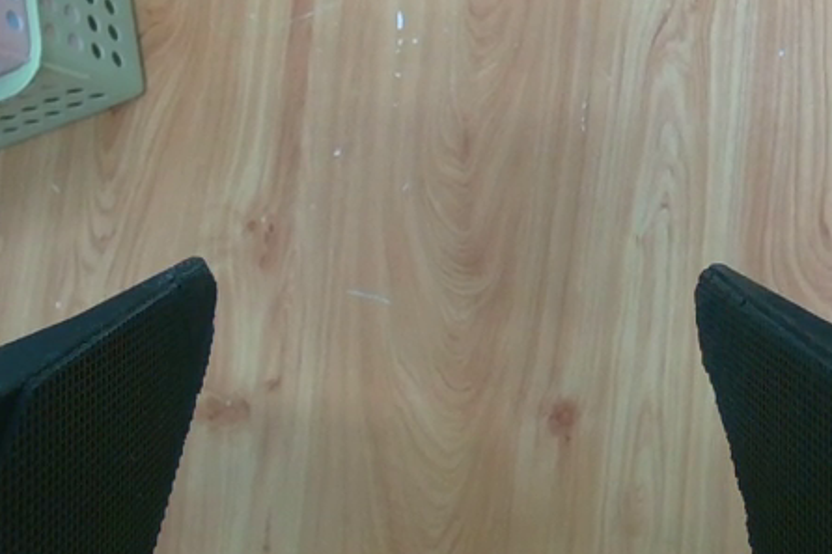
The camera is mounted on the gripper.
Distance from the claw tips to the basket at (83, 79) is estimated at 30.4 centimeters.
